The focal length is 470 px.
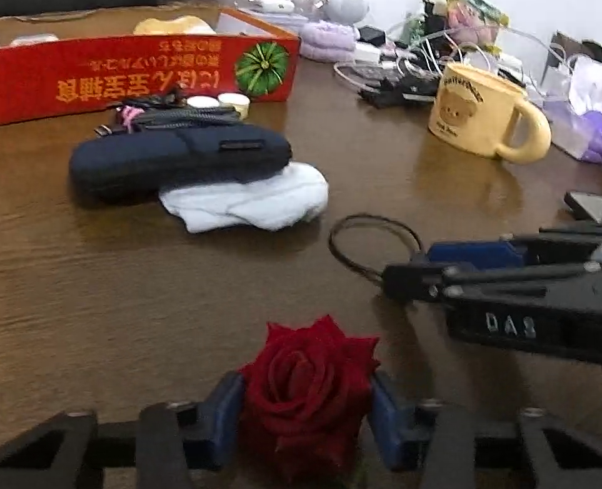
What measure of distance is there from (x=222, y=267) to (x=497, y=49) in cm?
101.2

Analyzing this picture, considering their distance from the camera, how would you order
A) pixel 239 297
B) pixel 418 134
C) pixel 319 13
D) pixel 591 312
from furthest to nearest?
pixel 319 13, pixel 418 134, pixel 239 297, pixel 591 312

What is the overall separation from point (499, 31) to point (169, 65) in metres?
0.927

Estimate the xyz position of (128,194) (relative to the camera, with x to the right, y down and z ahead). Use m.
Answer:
(-0.106, -0.031, 0.271)

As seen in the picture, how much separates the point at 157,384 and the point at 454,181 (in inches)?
11.88

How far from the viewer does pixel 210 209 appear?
0.250 m

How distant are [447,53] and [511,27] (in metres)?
0.323

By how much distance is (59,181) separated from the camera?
27.2 centimetres

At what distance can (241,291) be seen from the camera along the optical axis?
8.53 inches

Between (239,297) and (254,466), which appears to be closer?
(254,466)

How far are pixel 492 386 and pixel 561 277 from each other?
66 mm

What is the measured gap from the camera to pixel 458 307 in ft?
0.545

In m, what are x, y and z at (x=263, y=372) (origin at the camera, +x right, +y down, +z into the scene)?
(-0.011, 0.039, 0.137)

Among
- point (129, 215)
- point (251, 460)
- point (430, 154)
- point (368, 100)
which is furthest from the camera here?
point (368, 100)

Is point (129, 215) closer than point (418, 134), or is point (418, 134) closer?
point (129, 215)

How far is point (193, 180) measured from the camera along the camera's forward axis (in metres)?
0.268

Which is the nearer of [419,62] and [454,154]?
[454,154]

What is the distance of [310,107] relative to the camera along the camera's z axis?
46.8cm

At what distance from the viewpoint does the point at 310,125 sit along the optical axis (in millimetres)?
422

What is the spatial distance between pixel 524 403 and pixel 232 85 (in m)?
0.371

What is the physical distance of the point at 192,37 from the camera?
0.378 m

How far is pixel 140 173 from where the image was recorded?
0.249 metres

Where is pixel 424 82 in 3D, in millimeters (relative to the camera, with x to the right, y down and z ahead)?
(159, -213, 566)
